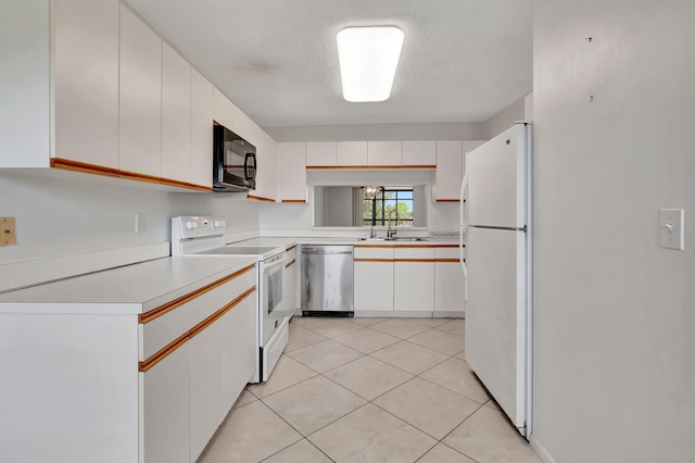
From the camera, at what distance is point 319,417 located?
6.46 ft

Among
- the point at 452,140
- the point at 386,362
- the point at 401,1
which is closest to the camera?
the point at 401,1

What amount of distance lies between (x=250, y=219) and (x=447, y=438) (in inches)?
124

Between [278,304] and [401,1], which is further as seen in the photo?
[278,304]

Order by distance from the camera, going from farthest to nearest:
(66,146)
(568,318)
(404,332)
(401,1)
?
(404,332)
(401,1)
(568,318)
(66,146)

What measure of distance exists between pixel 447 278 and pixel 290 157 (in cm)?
235

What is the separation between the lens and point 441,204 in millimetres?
4379

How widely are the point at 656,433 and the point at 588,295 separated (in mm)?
471

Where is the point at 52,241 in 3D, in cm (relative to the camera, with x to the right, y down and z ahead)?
(-127, 4, 147)

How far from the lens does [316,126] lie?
447 centimetres

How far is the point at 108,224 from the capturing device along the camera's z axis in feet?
5.91

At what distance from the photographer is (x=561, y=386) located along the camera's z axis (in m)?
1.50

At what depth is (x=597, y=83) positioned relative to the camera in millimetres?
1260

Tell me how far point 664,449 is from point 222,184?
250 centimetres

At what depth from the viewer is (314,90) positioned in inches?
129

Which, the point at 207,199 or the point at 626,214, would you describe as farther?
the point at 207,199

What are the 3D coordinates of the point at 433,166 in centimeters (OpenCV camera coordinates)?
(104, -78, 411)

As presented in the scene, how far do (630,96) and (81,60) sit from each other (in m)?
1.90

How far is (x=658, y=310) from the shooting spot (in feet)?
3.30

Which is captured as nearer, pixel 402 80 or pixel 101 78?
pixel 101 78

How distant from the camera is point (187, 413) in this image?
138cm

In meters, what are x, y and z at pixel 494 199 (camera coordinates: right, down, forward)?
(0.88, -0.19, 2.04)

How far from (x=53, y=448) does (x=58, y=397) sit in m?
0.16
